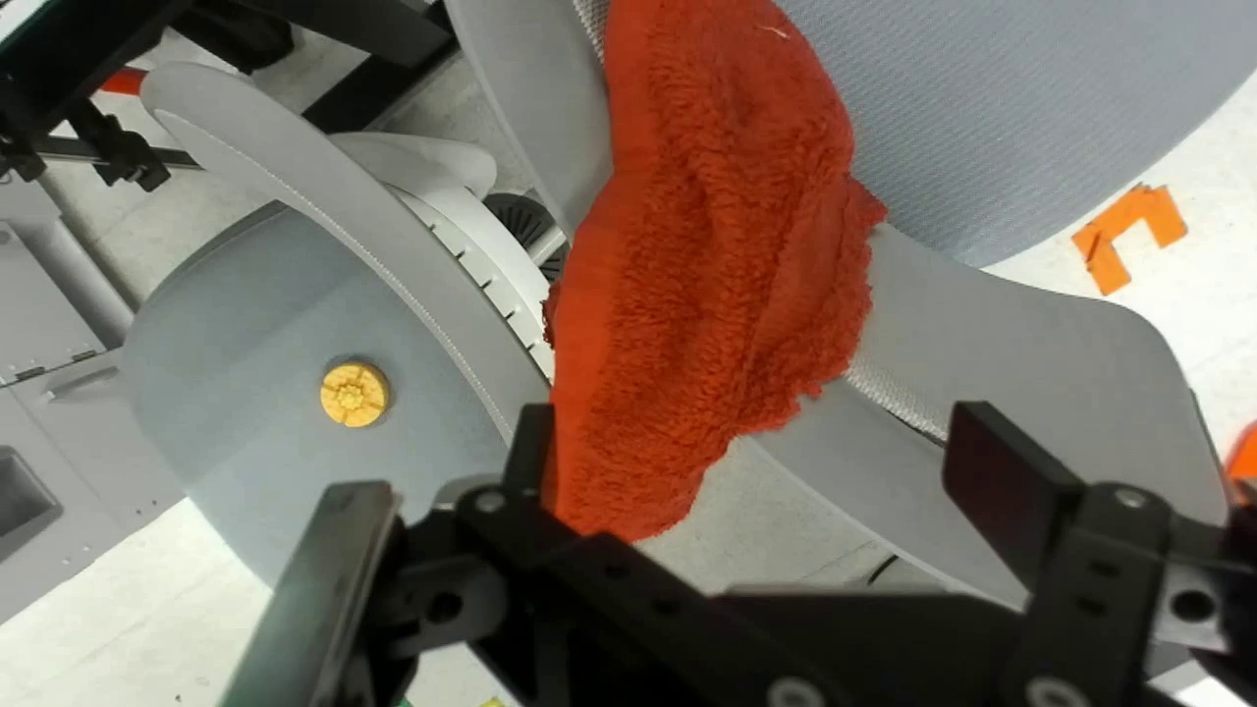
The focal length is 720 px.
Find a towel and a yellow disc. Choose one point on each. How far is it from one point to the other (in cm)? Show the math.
Towel: at (709, 302), depth ~ 20.6 cm
Yellow disc: at (355, 384), depth ~ 78.2 cm
Offset in the image plane ~ 32.1 cm
Depth offset = 78.2 - 20.6 = 57.6 cm
Total distance = sqrt(offset in the image plane**2 + depth offset**2) = sqrt(32.1**2 + 57.6**2) = 65.9 cm
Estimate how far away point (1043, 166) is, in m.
0.611
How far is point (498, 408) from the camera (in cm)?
36.9
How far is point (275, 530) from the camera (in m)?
0.859
